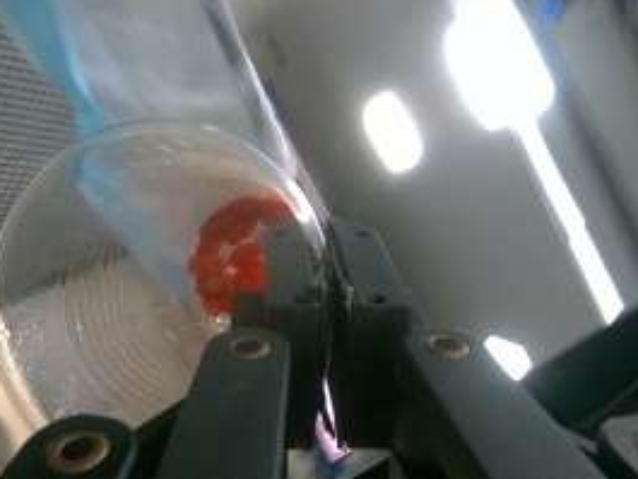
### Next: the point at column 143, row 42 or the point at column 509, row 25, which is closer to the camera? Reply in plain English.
The point at column 143, row 42 sits closer.

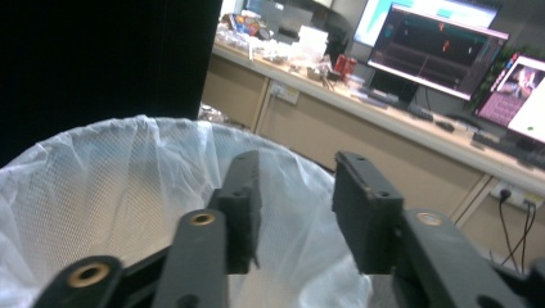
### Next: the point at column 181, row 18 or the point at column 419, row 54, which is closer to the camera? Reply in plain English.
The point at column 181, row 18 sits closer.

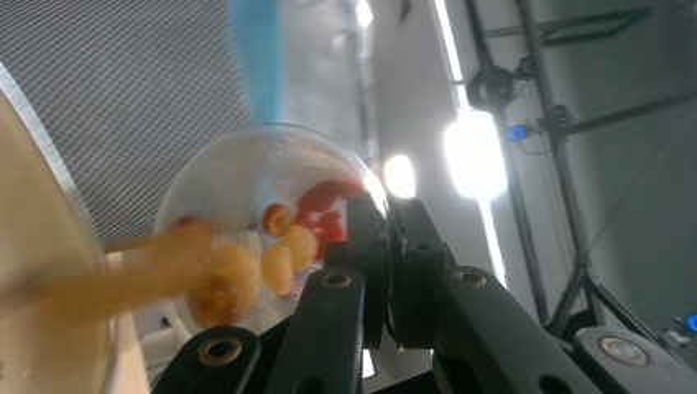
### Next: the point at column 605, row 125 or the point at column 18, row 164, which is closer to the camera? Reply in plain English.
The point at column 18, row 164 sits closer.

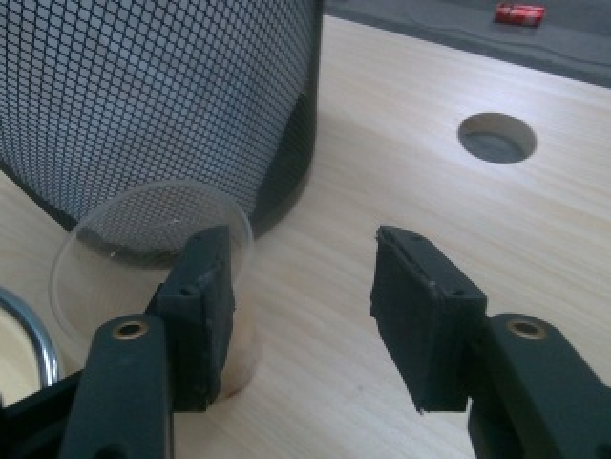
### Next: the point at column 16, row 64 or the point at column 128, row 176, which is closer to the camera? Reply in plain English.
The point at column 16, row 64 sits closer.

